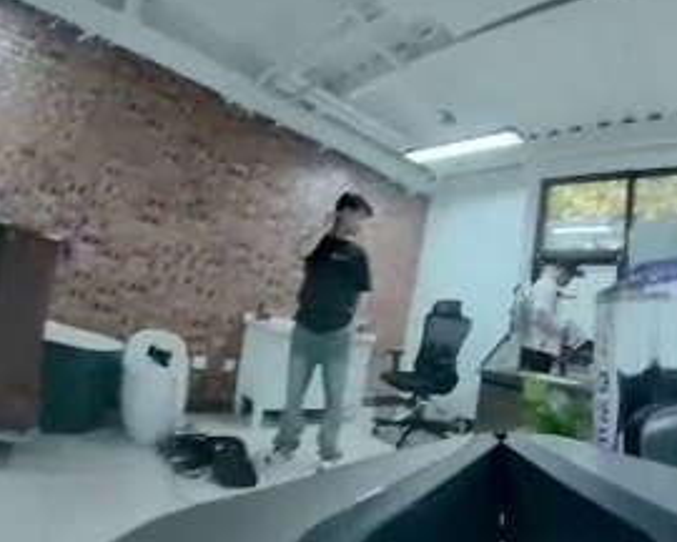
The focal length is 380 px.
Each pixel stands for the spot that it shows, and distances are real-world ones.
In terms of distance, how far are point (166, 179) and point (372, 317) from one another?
234.7cm

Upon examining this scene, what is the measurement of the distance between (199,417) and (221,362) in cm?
47.5

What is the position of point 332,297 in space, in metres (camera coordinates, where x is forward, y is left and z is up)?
(2.535, 0.042, -0.167)

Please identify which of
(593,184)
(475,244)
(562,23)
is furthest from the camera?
(475,244)

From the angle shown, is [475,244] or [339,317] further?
[475,244]

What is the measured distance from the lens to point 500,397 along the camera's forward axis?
2160 mm

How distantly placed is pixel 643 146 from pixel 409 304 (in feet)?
10.099

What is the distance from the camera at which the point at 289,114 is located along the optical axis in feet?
11.547

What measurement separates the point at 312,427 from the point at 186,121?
2.609 metres

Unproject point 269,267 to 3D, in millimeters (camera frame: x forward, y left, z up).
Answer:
(3553, 603, 32)

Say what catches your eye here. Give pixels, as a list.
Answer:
- bottle (673, 332)

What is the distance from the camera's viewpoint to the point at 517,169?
11.930 ft

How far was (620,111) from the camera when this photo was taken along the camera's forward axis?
2.366 meters

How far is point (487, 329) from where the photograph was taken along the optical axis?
3.579 meters

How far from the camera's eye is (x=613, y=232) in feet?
9.266

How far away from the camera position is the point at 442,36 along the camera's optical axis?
2318mm

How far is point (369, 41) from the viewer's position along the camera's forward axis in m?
2.420

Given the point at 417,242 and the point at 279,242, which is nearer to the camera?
the point at 279,242
